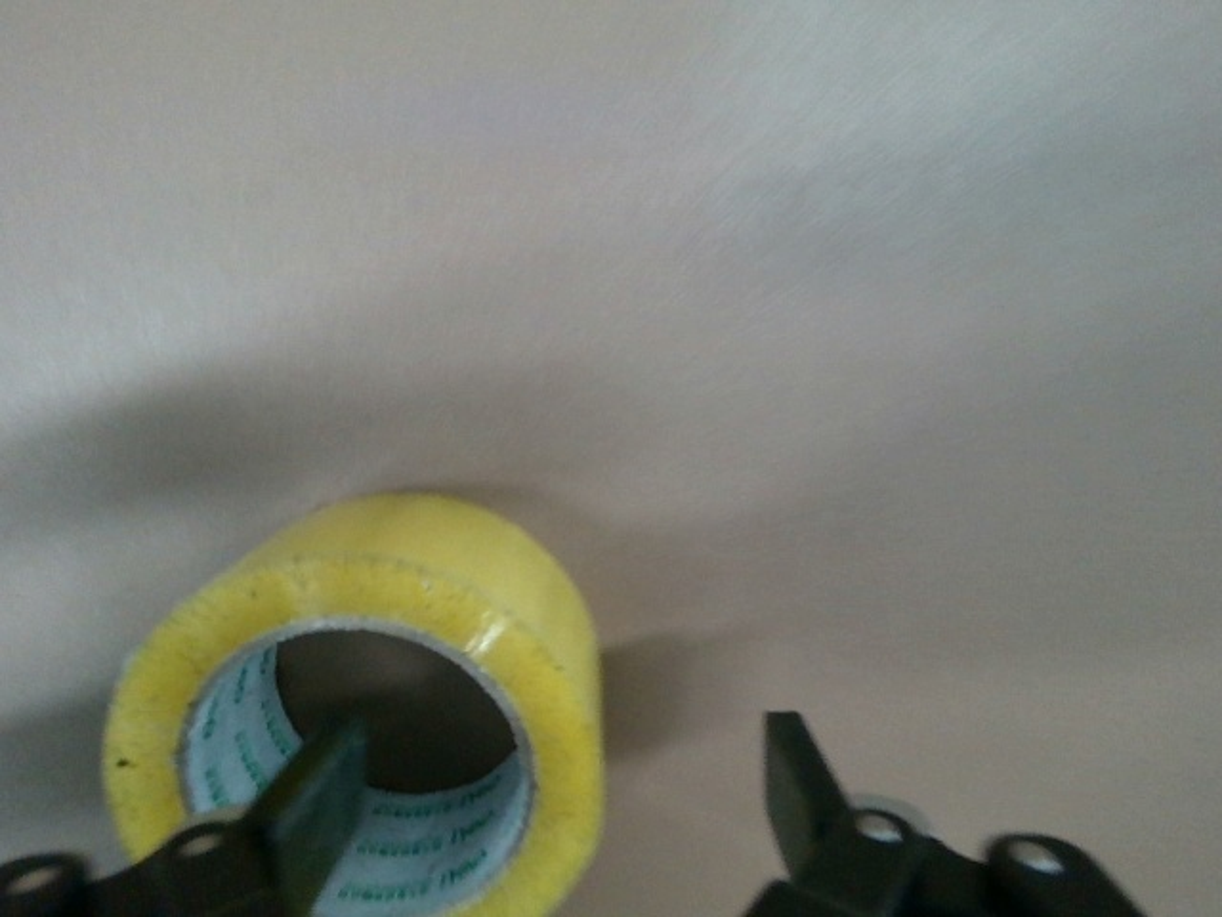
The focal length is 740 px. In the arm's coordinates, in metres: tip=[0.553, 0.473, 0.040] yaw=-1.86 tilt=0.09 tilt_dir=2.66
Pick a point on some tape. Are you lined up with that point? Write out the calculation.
Tape: at (430, 572)
Going straight down, the gripper lands at: (566, 730)
Error right in the image ≈ -0.026 m
Error up in the image ≈ 0.040 m
Image right, in the arm's axes = (cos(yaw), sin(yaw)) = (cos(-1.86), sin(-1.86)) = (-0.285, -0.958)
Image up, in the arm's axes = (-sin(yaw), cos(yaw)) = (0.958, -0.285)
Move = error right * image right + error up * image up = -0.026 * (-0.285, -0.958) + 0.040 * (0.958, -0.285) = (0.046, 0.014) m
Target = tip + move = (0.553, 0.473) + (0.046, 0.014) = (0.599, 0.487) m
Length of the move = sqrt(0.046^2 + 0.014^2) = 0.048 m
Lined up (within 0.02 m)? 0.048 >= 0.02, so no
